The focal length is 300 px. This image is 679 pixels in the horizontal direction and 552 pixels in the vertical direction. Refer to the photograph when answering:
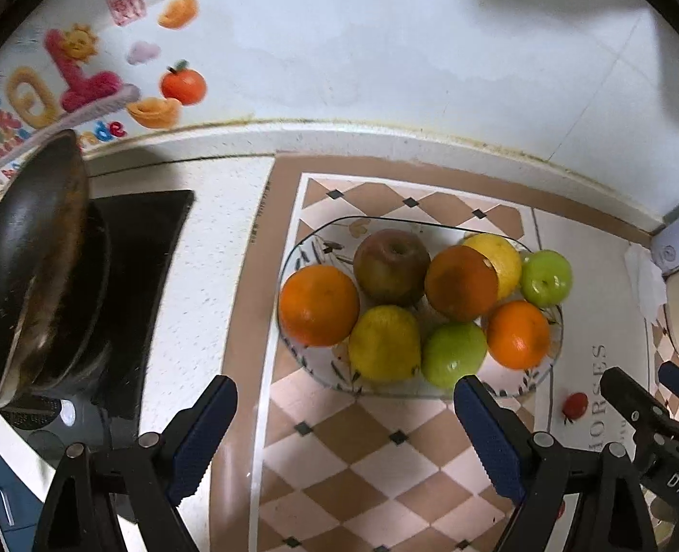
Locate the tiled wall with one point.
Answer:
(390, 39)

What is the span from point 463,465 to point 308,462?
5.56 inches

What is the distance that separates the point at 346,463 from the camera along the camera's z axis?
0.22 metres

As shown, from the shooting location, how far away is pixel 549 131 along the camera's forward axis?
24.5 cm

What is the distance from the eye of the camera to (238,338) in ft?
0.84

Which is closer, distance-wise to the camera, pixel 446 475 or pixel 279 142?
pixel 446 475

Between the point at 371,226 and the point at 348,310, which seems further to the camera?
the point at 371,226

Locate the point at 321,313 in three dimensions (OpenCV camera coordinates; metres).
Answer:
(-0.013, 0.027, 0.207)

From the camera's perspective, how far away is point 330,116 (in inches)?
11.66

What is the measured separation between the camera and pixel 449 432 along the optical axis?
0.734 ft

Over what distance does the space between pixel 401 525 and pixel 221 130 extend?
0.46m

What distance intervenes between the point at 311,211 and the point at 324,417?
8.00 inches

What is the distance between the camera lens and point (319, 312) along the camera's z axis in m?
0.21

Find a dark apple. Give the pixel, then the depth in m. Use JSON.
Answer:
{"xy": [392, 266], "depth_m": 0.215}

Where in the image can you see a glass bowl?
[535,381]

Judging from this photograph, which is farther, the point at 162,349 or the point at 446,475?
the point at 162,349

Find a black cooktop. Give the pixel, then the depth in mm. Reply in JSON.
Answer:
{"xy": [150, 266], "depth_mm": 284}

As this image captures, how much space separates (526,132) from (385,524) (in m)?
0.43

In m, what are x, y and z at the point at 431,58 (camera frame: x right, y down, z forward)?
(0.083, -0.202, 0.208)

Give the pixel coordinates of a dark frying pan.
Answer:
[29,275]

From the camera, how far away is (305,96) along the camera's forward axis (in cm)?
27.1

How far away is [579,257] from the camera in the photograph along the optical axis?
0.943 feet
